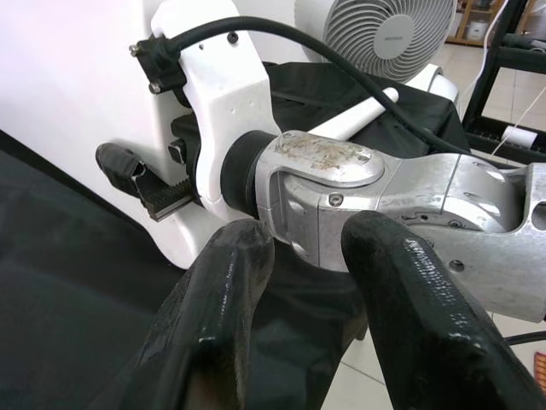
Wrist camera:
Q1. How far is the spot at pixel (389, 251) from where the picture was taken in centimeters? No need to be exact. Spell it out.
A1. seven centimetres

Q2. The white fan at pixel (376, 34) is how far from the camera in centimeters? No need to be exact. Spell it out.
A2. sixty centimetres

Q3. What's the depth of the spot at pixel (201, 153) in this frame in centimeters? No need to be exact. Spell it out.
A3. seventeen centimetres

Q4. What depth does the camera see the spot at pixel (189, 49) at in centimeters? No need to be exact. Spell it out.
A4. fifteen centimetres

